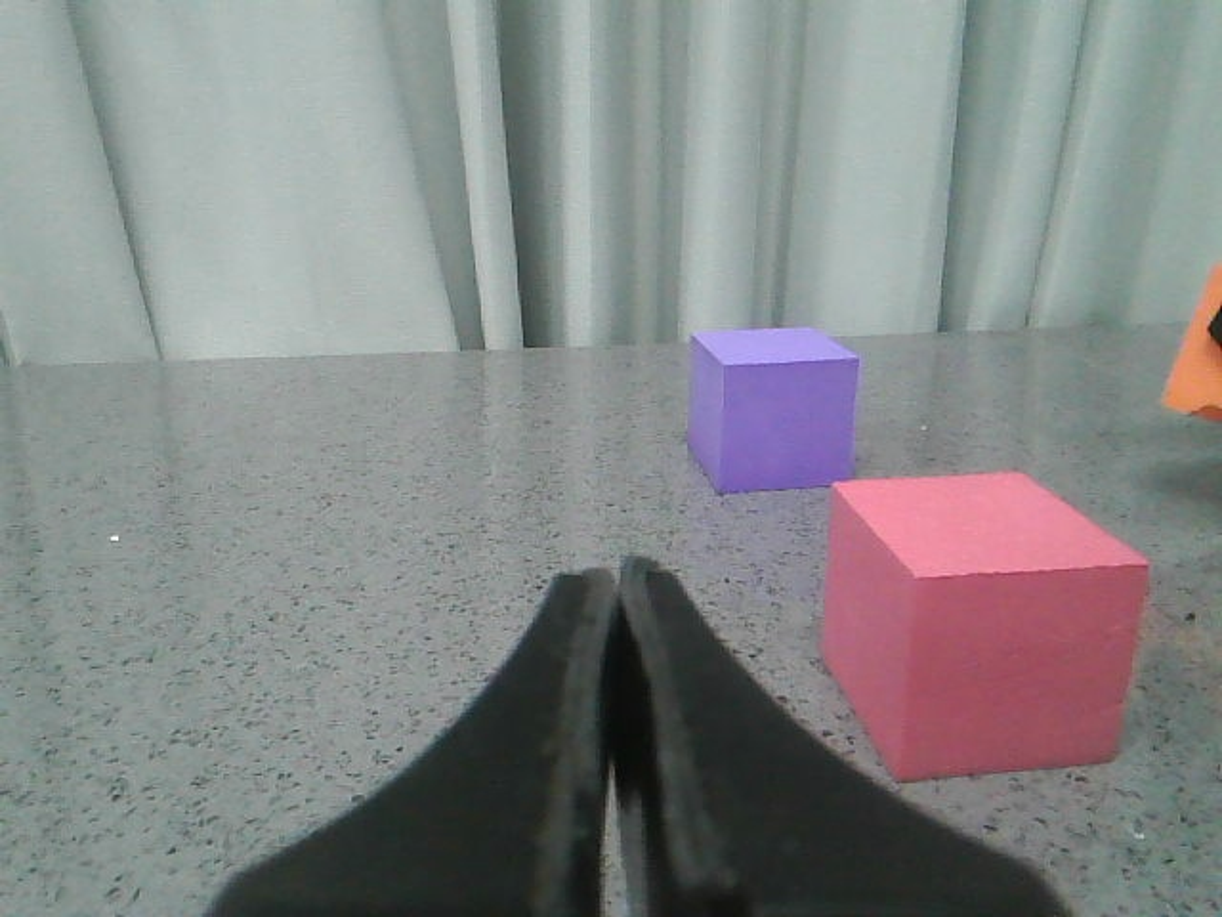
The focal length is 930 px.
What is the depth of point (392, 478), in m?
0.436
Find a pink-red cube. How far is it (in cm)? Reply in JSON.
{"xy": [982, 606], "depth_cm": 22.6}
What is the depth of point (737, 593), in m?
0.331
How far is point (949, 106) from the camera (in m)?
0.639
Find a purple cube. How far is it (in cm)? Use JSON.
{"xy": [774, 390], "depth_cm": 40.0}
